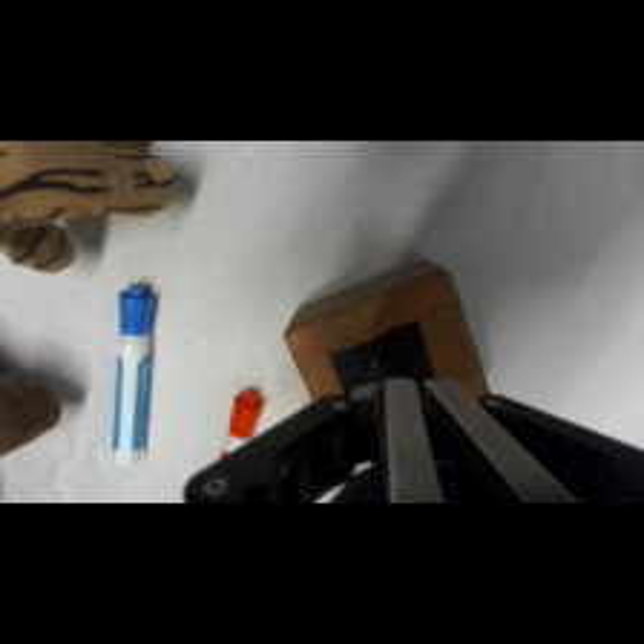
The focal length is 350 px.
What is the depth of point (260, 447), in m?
0.092
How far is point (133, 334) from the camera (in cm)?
20.6
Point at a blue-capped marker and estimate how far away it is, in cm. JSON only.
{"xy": [133, 372], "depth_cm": 21.3}
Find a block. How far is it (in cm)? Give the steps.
Position in the image: (386, 334)
Edge pixels: (305, 381), (468, 323)
Apparent size = √((468 − 305)² + (381 − 323)²) = 173 px
Physical size ≈ 8.5 cm
Distance = focal length × physical size / apparent size = 350 × 8.5 / 173 = 17.2 cm
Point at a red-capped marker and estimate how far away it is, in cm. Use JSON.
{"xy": [245, 418], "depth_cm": 21.5}
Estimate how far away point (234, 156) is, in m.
0.188
